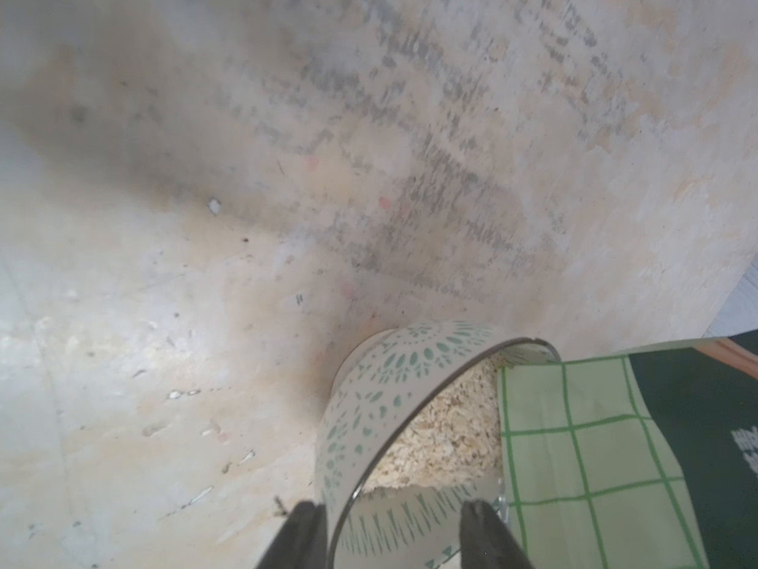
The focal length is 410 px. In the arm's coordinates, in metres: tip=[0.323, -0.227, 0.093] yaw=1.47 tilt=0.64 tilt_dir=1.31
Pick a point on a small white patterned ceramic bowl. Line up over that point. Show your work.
Small white patterned ceramic bowl: at (351, 417)
Going straight down, the gripper lands at: (251, 327)
Error right in the image ~ 0.015 m
Error up in the image ~ -0.015 m
Image right, in the arm's axes = (cos(yaw), sin(yaw)) = (cos(1.47), sin(1.47)) = (0.101, 0.995)
Image up, in the arm's axes = (-sin(yaw), cos(yaw)) = (-0.995, 0.101)
Move = error right * image right + error up * image up = 0.015 * (0.101, 0.995) + (-0.015) * (-0.995, 0.101) = (0.016, 0.013) m
Target = tip + move = (0.323, -0.227) + (0.016, 0.013) = (0.339, -0.214) m
Length of the move = sqrt(0.016**2 + 0.013**2) = 0.021 m
Lined up before moving (within 0.02 m)? 0.021 >= 0.02, so no
